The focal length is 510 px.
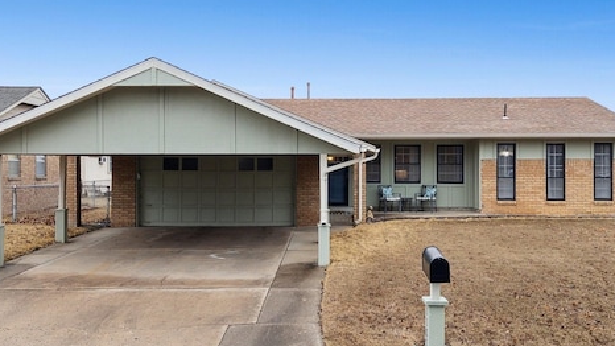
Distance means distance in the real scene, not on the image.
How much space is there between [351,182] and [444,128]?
3558 millimetres

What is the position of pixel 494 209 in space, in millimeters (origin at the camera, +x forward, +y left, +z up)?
(16224, -6042, -1175)

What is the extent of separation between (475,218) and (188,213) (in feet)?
29.6

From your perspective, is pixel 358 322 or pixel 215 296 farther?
pixel 215 296

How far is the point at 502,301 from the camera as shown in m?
7.13

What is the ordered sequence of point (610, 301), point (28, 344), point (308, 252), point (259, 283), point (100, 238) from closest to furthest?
1. point (28, 344)
2. point (610, 301)
3. point (259, 283)
4. point (308, 252)
5. point (100, 238)

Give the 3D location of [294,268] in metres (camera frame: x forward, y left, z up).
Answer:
(9.82, 0.24, -1.86)

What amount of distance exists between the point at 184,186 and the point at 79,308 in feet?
29.1

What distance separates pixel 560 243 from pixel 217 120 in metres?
8.29

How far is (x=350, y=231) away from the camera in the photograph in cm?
1335

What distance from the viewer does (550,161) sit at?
16.3 m

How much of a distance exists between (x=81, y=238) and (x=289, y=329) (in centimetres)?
963

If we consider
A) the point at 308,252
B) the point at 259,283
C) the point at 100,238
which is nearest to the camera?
the point at 259,283

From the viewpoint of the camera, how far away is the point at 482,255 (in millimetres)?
10395

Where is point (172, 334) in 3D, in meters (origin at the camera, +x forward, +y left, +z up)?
(6.26, 1.66, -1.99)

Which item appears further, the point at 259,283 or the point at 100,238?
the point at 100,238

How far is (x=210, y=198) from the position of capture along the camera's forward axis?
16.1m

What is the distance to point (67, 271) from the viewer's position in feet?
32.2

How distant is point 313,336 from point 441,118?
13.2m

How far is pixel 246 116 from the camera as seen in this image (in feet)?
32.4

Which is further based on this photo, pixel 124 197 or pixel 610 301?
pixel 124 197

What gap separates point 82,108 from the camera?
32.7 feet

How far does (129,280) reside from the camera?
29.7 feet
